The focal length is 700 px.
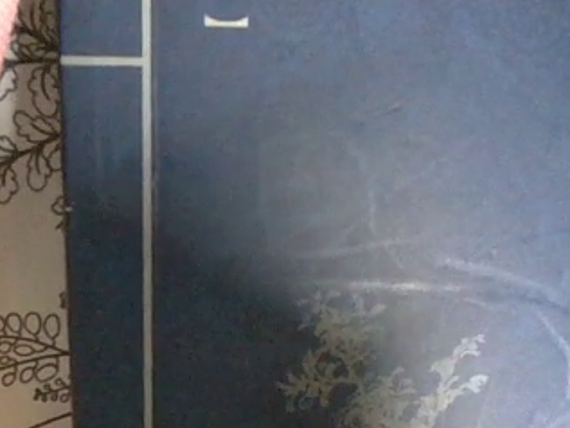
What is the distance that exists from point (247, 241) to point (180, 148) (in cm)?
1.3

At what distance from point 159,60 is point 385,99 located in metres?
0.027

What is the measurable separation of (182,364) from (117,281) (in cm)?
1.3

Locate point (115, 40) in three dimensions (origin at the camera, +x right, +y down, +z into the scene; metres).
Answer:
(-0.018, -0.018, 0.074)

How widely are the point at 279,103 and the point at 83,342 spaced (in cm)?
3.5

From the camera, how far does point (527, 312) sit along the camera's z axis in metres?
0.096

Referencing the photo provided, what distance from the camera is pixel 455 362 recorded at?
0.094m

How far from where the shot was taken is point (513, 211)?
9.2 centimetres

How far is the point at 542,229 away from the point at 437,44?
0.028 meters

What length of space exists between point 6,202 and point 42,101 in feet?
0.041

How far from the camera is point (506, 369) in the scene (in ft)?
0.318

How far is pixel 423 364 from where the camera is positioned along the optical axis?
0.305 feet

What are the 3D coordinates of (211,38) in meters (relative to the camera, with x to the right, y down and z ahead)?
(-0.008, -0.019, 0.077)

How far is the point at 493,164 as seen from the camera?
90mm

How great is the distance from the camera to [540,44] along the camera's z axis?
0.292ft

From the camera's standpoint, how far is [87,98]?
0.074 meters

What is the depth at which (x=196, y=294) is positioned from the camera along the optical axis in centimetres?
8.2

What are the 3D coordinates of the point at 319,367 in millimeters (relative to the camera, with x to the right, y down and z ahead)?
(4, 19, 88)
